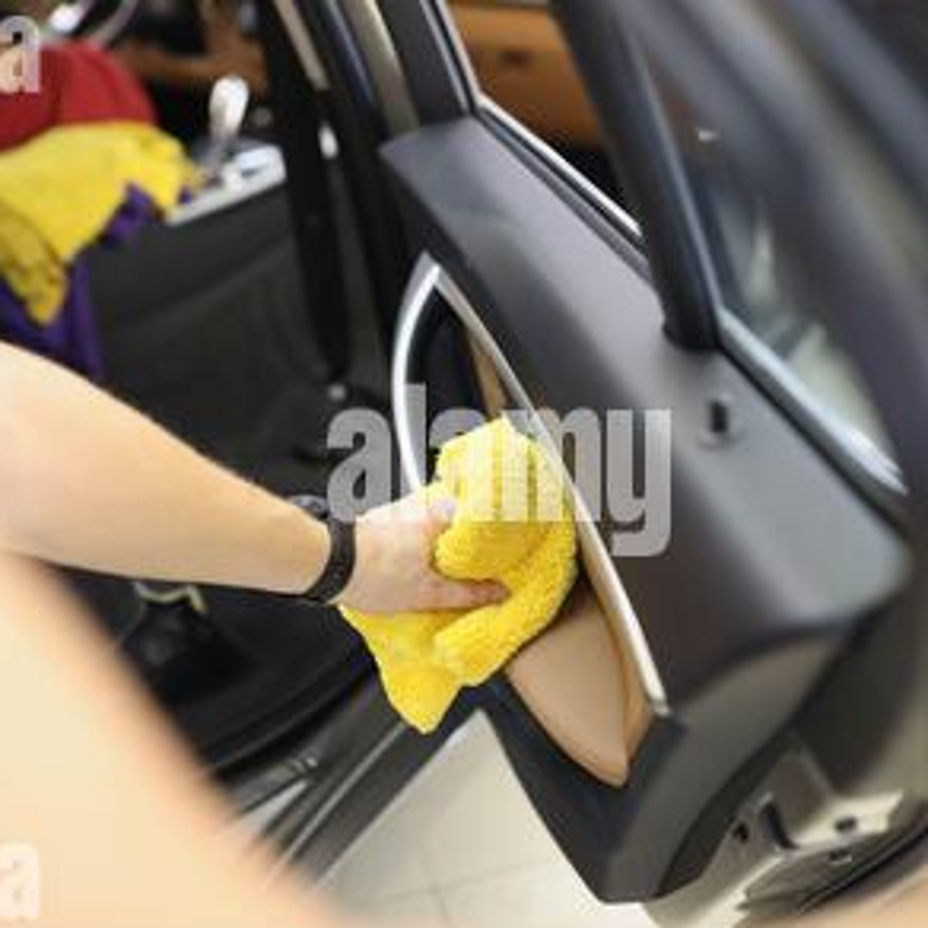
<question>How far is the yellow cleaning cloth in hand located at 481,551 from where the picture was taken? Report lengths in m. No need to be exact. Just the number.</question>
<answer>1.4</answer>
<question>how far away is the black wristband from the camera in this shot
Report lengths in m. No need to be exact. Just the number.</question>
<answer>1.4</answer>
